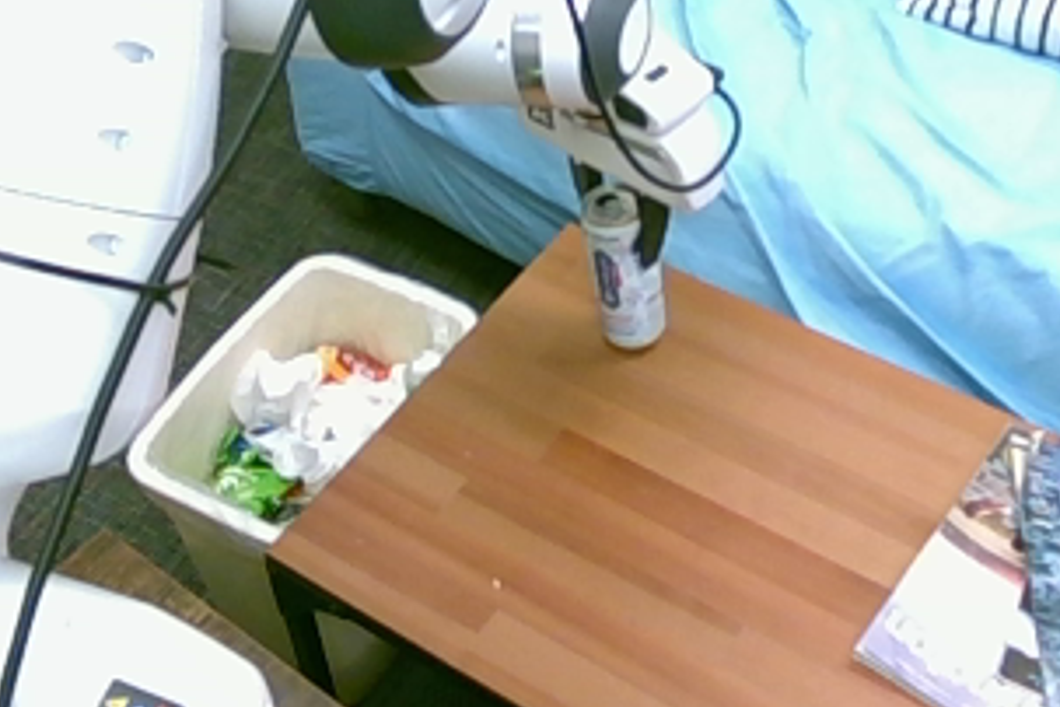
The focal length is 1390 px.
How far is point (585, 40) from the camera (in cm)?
88.6
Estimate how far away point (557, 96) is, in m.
0.917
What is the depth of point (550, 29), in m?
0.890
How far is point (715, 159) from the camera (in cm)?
103.5
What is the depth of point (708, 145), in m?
1.025
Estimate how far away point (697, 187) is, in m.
1.035
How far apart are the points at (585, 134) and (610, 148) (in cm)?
2.7
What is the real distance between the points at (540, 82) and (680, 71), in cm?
14.7
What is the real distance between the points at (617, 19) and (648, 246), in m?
0.282
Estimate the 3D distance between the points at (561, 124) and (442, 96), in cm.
19.4
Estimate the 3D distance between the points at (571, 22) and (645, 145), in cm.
18.1
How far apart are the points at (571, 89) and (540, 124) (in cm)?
23.4
